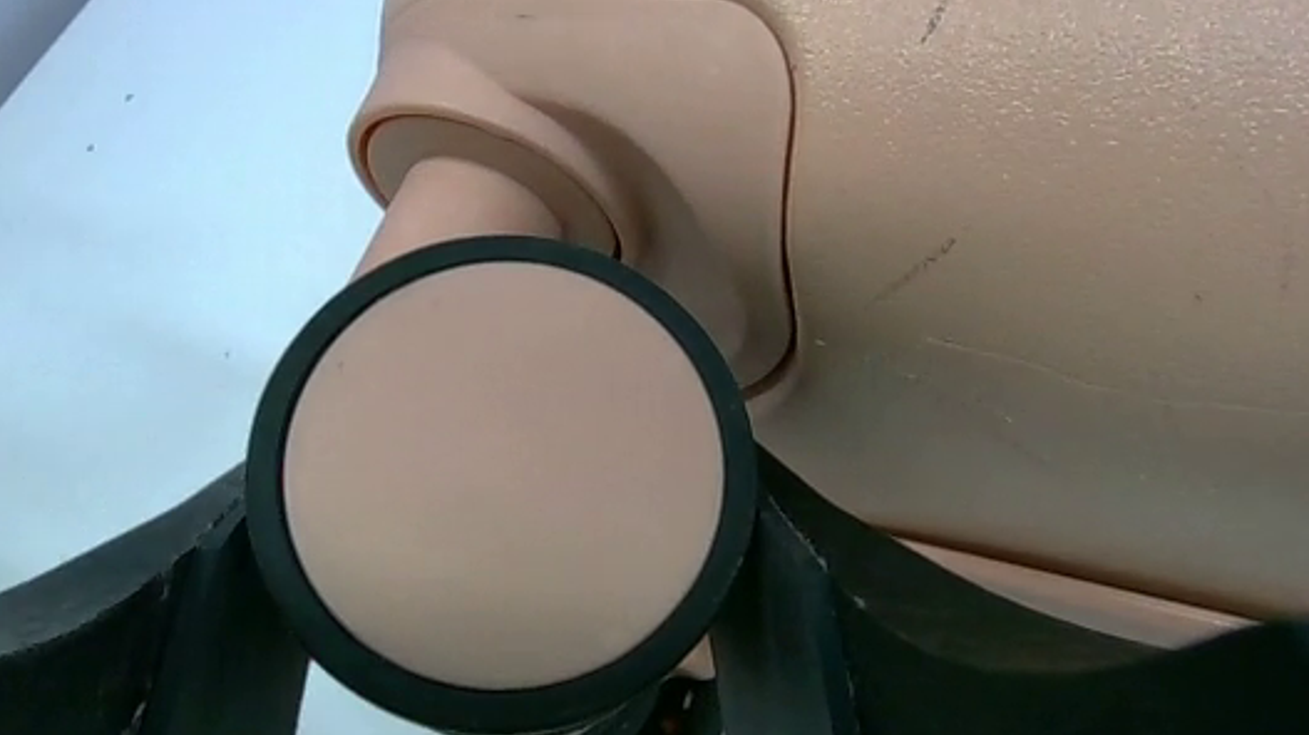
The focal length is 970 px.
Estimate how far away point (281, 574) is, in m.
0.099
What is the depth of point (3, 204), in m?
0.521
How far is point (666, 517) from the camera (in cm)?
10.2
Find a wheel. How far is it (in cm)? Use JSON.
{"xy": [502, 455], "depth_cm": 10.5}
